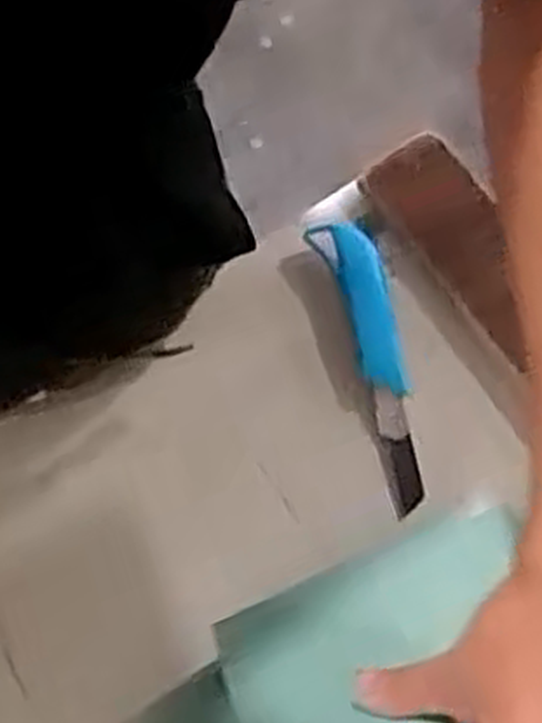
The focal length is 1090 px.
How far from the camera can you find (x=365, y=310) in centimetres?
73.4

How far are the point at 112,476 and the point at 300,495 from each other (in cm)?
12.3

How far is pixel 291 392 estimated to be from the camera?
2.401 feet

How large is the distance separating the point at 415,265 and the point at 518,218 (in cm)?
27.8

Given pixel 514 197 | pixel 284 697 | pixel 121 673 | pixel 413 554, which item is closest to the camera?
pixel 514 197

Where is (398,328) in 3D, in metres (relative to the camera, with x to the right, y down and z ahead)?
(0.086, -0.023, 0.734)

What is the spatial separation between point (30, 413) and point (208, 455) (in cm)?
12.2

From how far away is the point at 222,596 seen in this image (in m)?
0.70

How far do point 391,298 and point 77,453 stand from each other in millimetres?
231

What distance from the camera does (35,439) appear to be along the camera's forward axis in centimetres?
73.9

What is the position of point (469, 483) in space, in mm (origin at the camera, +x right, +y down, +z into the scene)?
(128, 78, 699)

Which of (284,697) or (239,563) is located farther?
(239,563)

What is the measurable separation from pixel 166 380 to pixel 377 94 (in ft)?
3.83

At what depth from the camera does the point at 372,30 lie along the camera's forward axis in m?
1.81

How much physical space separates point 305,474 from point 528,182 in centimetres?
31.4

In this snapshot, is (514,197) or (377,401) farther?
(377,401)

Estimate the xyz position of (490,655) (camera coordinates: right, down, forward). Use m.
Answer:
(0.096, 0.127, 0.478)

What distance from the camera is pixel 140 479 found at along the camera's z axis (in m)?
0.73

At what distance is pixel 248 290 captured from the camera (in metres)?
0.75

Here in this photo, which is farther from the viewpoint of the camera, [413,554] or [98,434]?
[98,434]

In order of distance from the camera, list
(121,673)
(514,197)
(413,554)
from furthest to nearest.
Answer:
(121,673) > (413,554) > (514,197)

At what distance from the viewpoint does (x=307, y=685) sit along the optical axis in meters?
0.57

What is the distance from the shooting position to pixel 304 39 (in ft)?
5.92
